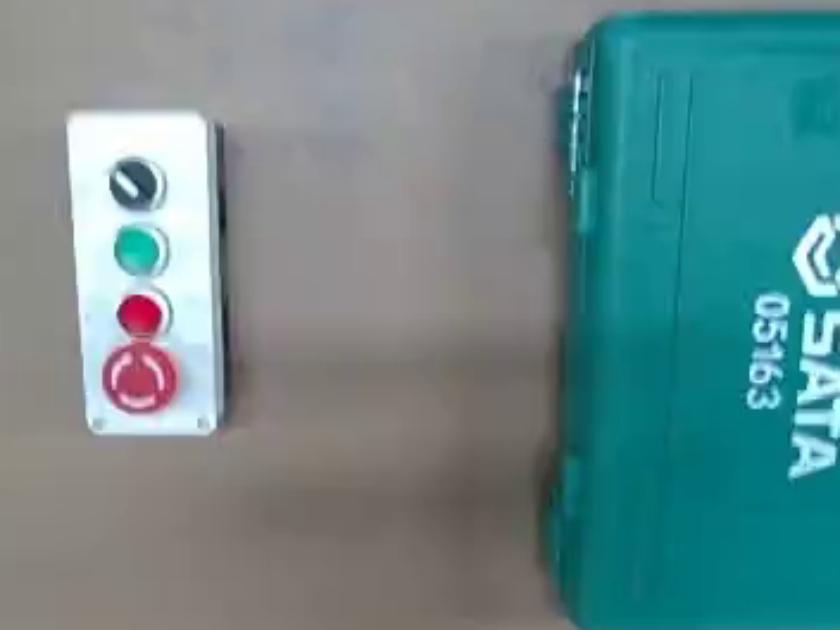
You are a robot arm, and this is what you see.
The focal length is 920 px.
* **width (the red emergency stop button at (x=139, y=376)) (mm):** 38
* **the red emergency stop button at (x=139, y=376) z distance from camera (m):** 0.480
